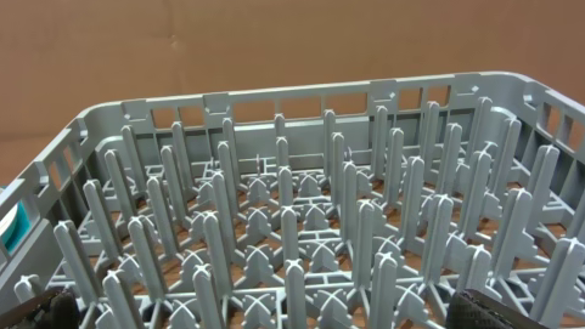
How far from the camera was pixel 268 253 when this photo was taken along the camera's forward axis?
0.350 metres

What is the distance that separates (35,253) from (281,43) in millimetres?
416

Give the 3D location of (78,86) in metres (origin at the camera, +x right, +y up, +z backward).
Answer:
(-0.334, 0.122, -0.589)

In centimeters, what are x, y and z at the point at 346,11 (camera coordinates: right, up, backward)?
(7.4, 21.5, -55.9)

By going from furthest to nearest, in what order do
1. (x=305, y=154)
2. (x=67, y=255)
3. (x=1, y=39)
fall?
(x=1, y=39) → (x=305, y=154) → (x=67, y=255)

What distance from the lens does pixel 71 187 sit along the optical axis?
14.62 inches

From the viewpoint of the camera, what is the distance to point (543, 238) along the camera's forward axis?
1.159 feet

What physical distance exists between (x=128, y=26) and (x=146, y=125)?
0.191m

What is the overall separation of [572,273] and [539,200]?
0.424 ft

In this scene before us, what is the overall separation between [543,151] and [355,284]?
0.600ft

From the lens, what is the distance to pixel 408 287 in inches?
12.26

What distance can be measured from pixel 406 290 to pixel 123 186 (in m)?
0.283

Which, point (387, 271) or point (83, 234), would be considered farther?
point (83, 234)

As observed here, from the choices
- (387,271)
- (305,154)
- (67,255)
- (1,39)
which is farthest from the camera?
(1,39)

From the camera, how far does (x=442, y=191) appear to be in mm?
405

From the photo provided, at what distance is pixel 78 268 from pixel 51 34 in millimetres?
419

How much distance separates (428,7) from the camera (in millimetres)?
564

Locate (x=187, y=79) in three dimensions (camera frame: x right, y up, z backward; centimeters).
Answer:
(-16.1, 13.1, -59.4)

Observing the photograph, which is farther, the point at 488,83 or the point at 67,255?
the point at 488,83

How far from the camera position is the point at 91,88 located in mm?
592

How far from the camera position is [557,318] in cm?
25.6

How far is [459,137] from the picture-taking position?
0.371 m

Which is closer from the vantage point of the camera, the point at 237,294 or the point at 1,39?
the point at 237,294
